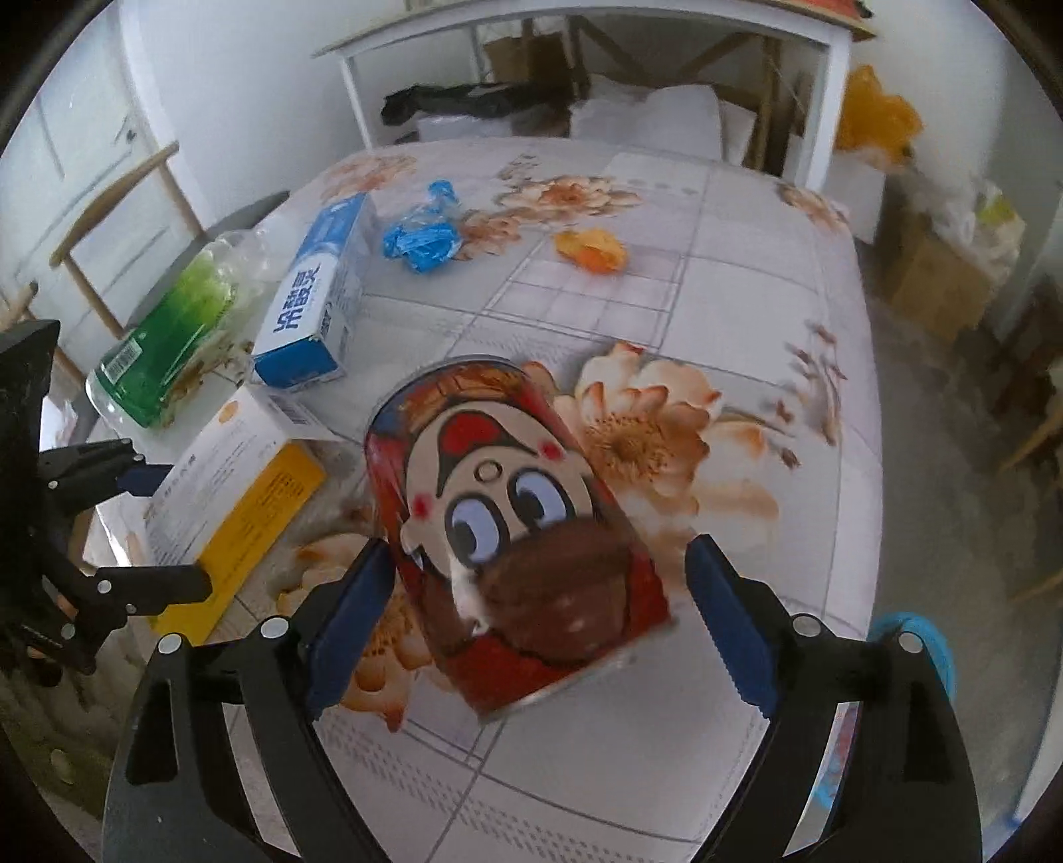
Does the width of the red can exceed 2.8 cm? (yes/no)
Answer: yes
